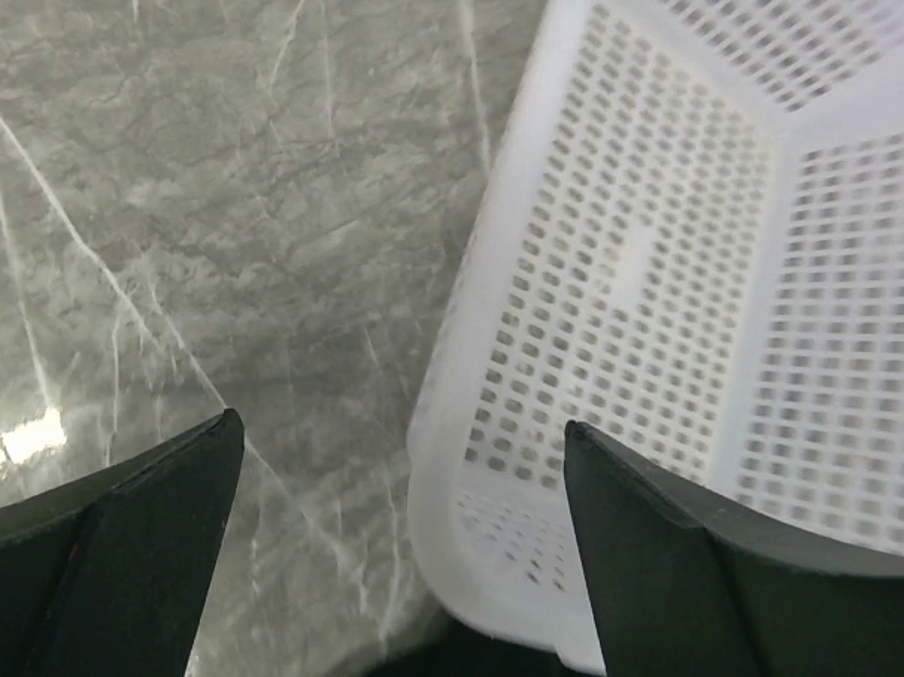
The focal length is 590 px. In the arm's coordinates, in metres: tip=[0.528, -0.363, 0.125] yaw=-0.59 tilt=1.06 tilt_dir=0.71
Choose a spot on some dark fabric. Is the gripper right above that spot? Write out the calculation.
Dark fabric: pixel (467, 674)
Where the gripper would land: (303, 428)
Error right in the picture ≈ 0.075 m
Error up in the picture ≈ -0.106 m
Picture right, in the arm's axes = (cos(yaw), sin(yaw)) = (cos(-0.59), sin(-0.59)) = (0.831, -0.556)
Picture up, in the arm's axes = (-sin(yaw), cos(yaw)) = (0.556, 0.831)
Move = error right × picture right + error up × picture up = 0.075 × (0.831, -0.556) + (-0.106) × (0.556, 0.831) = (0.003, -0.130) m
Goal = tip + move = (0.528, -0.363) + (0.003, -0.130) = (0.531, -0.493) m
Length of the move = √(0.003² + (-0.130)²) = 0.130 m
Lined up (within 0.02 m)? 0.130 ≥ 0.02, so no
